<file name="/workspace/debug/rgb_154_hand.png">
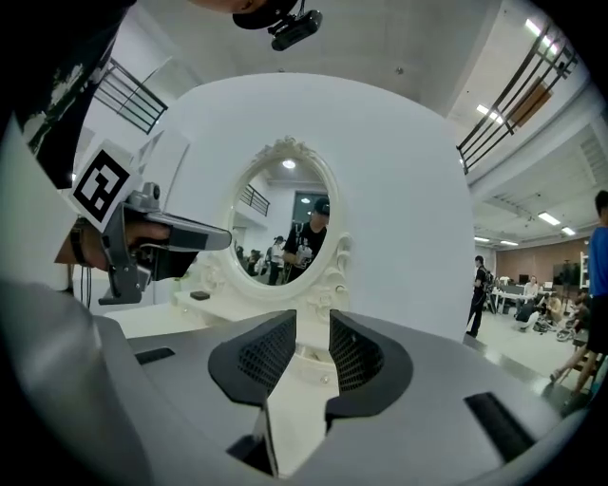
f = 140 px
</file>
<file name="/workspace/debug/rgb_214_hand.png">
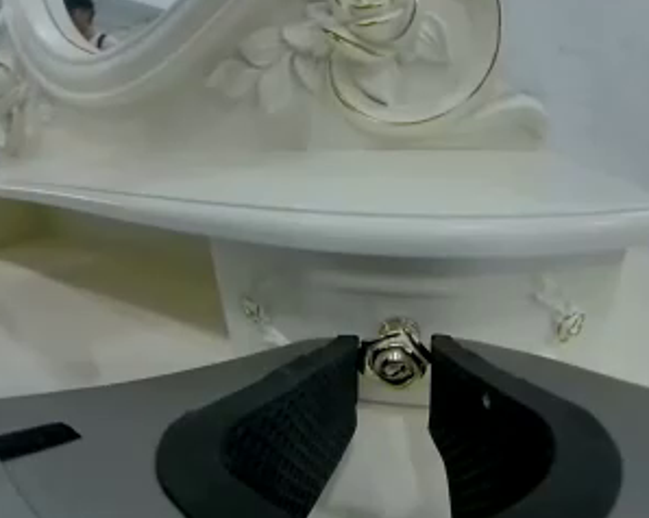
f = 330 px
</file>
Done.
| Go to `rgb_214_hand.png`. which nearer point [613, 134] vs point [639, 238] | point [639, 238] |
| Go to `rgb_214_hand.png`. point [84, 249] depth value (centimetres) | 30.3 |
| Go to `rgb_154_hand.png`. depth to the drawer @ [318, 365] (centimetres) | 27.6 |
